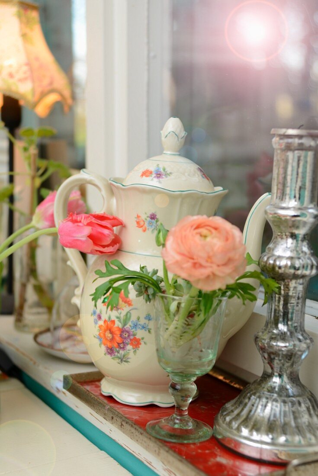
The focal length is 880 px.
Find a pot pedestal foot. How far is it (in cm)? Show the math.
Location: (136, 393)
Edge pixels: (100, 386), (172, 400)
Size in the image = sqrt((172 - 100)**2 + (400 - 386)**2) = 73 px
Real size ~ 6.6 cm
Depth = focal length * real size / size in the image = 880 * 6.6 / 73 = 79.6 cm
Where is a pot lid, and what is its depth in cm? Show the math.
Location: (171, 165)
Edge pixels: (141, 162), (210, 181)
Size in the image = sqrt((210 - 141)**2 + (181 - 162)**2) = 72 px
Real size ~ 6.3 cm
Depth = focal length * real size / size in the image = 880 * 6.3 / 72 = 77.0 cm
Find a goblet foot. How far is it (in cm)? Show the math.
Location: (179, 429)
Edge pixels: (146, 427), (213, 432)
Size in the image = sqrt((213 - 146)**2 + (432 - 427)**2) = 67 px
Real size ~ 5.6 cm
Depth = focal length * real size / size in the image = 880 * 5.6 / 67 = 73.6 cm
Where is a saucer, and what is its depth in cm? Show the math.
Location: (63, 343)
Edge pixels: (36, 332), (91, 358)
Size in the image = sqrt((91 - 36)**2 + (358 - 332)**2) = 61 px
Real size ~ 6.6 cm
Depth = focal length * real size / size in the image = 880 * 6.6 / 61 = 95.2 cm
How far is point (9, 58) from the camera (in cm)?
106.7
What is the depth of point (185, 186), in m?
0.76
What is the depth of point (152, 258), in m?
0.77
